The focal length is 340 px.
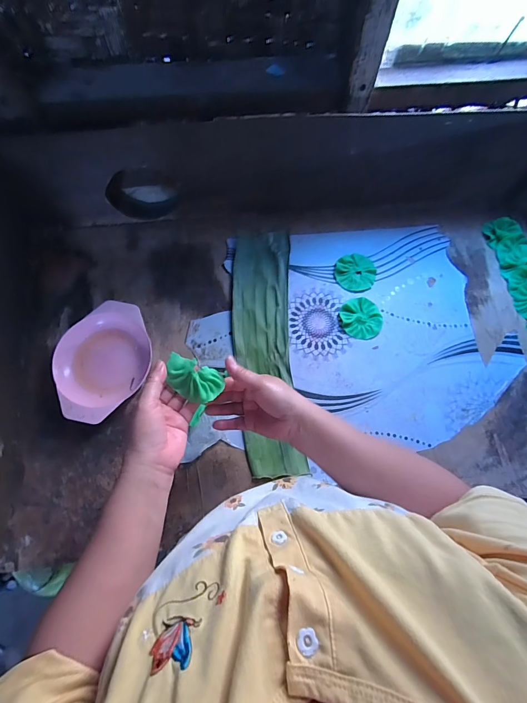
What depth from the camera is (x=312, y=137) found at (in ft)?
1.776

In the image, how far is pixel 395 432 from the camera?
52.9cm

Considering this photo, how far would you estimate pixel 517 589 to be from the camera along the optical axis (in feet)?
0.670

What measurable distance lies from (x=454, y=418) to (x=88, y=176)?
2.363 ft

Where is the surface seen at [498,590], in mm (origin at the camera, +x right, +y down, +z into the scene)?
(135, 137, 192)

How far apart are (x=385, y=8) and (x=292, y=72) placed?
0.144m

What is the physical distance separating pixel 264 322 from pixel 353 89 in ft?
1.234

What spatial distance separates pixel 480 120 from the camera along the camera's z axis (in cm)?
52.0

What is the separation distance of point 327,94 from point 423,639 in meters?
0.638

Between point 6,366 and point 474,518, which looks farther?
point 6,366

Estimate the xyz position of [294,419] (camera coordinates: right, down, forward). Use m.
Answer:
(0.036, 0.078, 0.386)

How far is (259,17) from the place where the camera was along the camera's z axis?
19.84 inches

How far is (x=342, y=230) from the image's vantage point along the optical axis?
0.646 m

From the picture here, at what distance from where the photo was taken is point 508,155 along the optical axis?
1.874 feet

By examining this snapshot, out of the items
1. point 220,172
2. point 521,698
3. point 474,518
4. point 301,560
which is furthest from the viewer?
point 220,172

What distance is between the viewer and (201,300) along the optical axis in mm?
582

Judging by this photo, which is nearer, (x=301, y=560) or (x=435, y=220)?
(x=301, y=560)

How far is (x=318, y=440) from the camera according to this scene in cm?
37.7

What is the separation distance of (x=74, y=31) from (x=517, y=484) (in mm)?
951

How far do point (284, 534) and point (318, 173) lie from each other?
0.548 metres

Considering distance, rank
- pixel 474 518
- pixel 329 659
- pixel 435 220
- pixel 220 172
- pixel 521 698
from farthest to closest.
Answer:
1. pixel 435 220
2. pixel 220 172
3. pixel 474 518
4. pixel 329 659
5. pixel 521 698

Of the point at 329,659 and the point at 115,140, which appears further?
the point at 115,140

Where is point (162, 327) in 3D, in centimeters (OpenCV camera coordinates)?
(-17.0, -4.1, 56.6)
